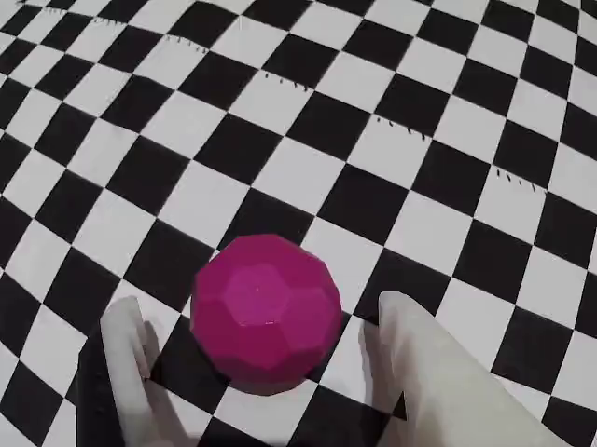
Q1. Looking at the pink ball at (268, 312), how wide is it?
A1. Around 3 centimeters.

